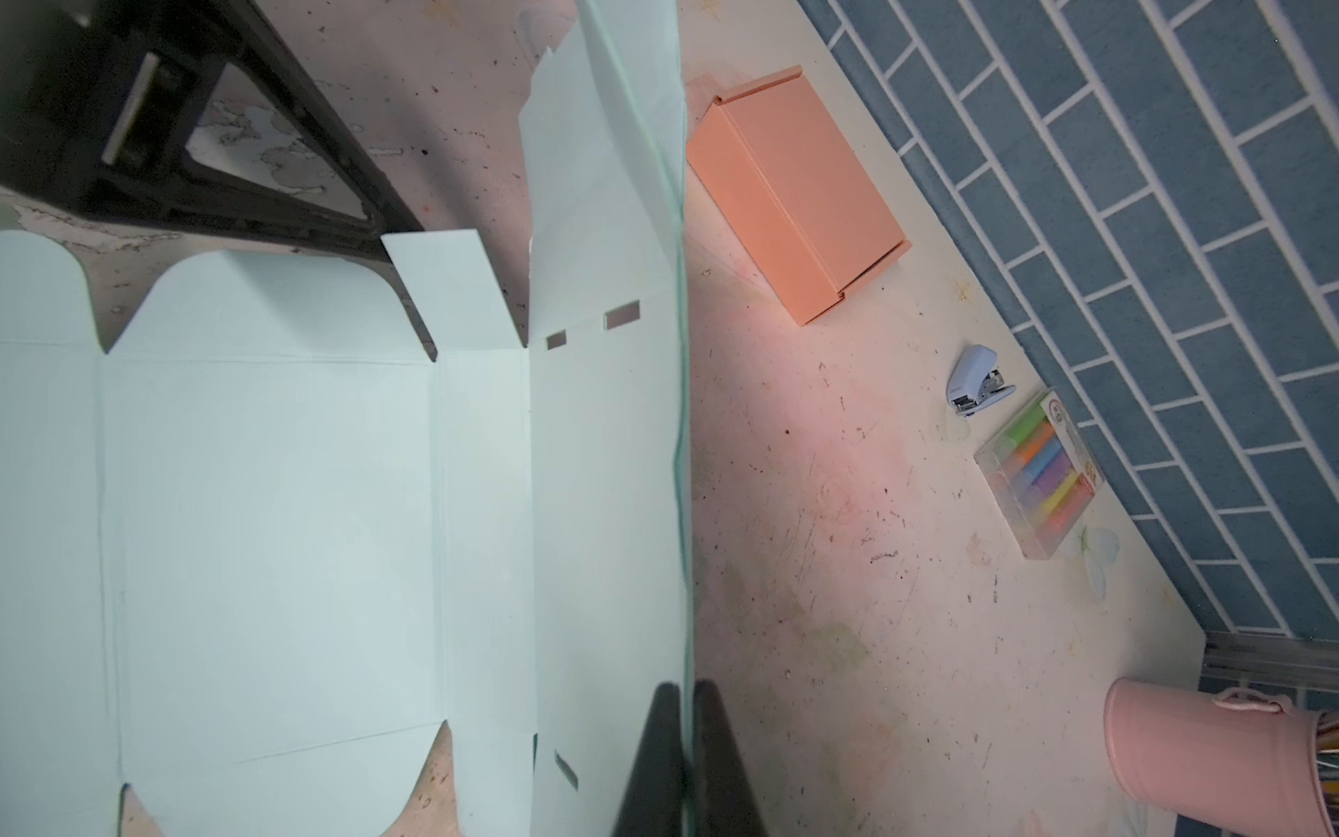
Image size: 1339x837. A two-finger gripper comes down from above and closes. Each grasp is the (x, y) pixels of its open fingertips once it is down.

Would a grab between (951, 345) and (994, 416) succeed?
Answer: Yes

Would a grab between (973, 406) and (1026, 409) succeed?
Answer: No

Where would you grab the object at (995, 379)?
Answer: [[941, 346], [992, 430]]

